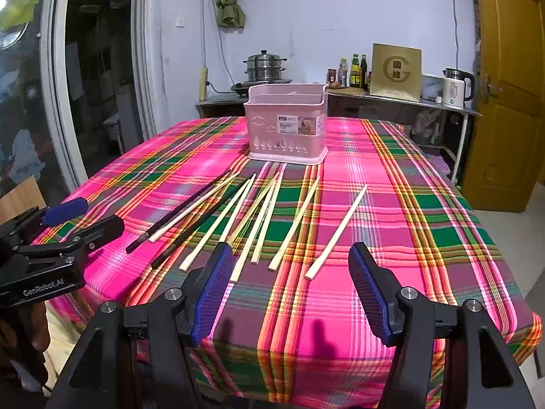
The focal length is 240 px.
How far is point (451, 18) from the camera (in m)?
1.077
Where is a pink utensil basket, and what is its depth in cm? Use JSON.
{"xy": [285, 114], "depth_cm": 39.2}
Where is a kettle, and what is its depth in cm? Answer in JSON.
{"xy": [453, 97], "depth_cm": 103.3}
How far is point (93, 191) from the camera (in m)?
0.360
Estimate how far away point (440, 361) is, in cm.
12.0
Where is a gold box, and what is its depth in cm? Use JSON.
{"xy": [396, 66], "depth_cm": 106.7}
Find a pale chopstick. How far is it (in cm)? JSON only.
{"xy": [319, 261], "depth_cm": 21.9}
